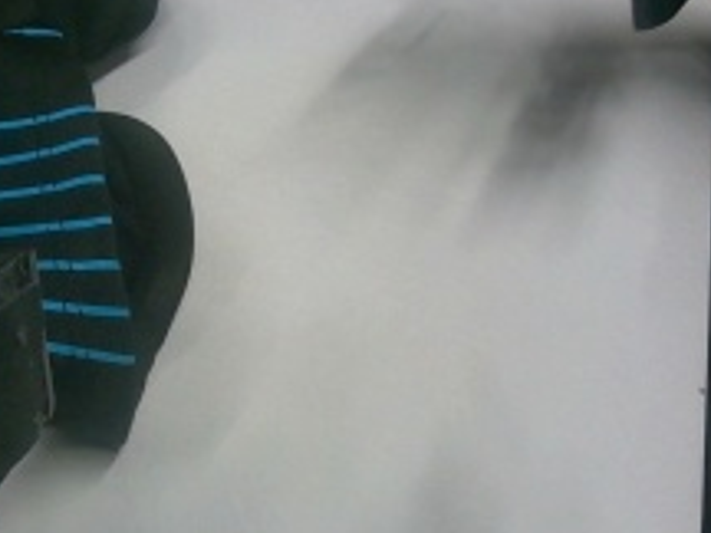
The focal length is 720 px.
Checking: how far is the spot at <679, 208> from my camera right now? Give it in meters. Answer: Looks like 0.292 meters.
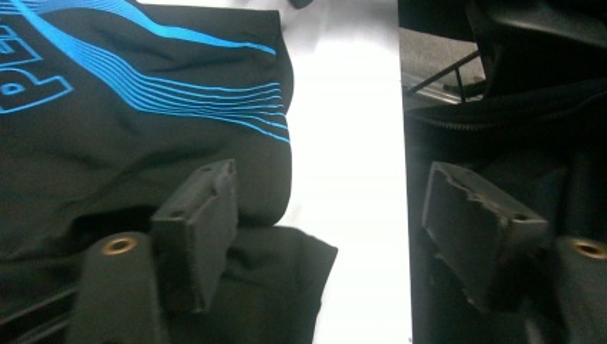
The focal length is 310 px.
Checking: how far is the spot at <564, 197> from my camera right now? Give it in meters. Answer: Looks like 0.185 meters.
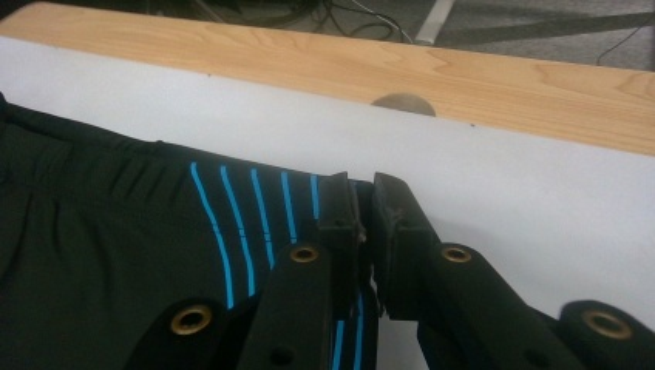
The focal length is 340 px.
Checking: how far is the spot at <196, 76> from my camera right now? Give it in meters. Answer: Looks like 0.270 meters.
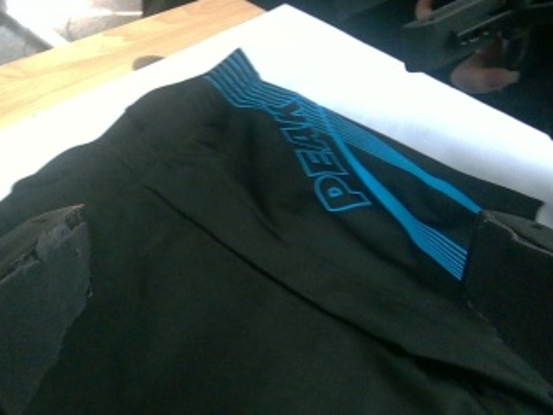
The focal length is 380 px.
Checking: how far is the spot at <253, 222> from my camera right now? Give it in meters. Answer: Looks like 0.247 meters.
